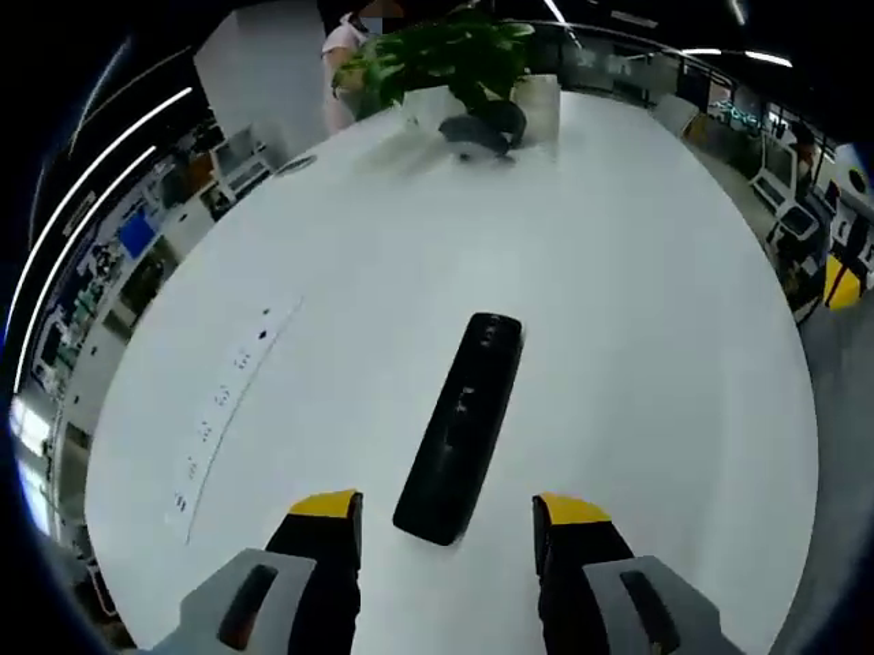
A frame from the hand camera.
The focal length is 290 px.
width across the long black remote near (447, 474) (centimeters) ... 4.1
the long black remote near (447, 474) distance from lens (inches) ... 6.1
